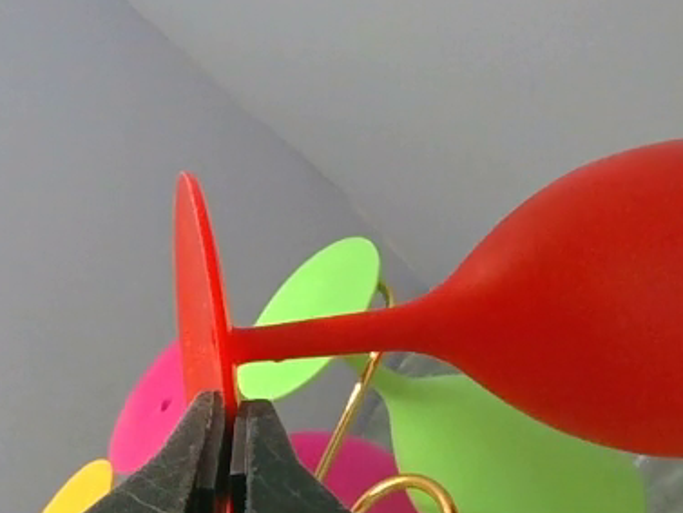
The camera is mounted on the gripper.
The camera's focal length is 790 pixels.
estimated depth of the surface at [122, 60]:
739 millimetres
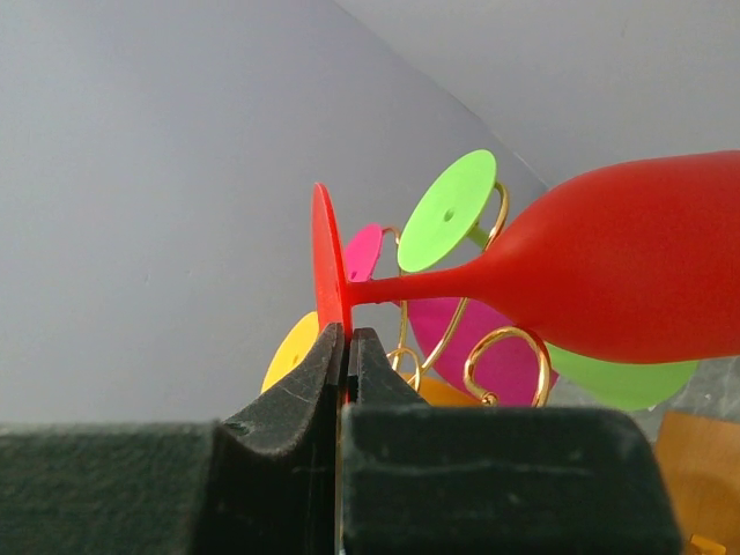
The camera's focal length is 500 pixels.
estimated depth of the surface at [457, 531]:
30 millimetres
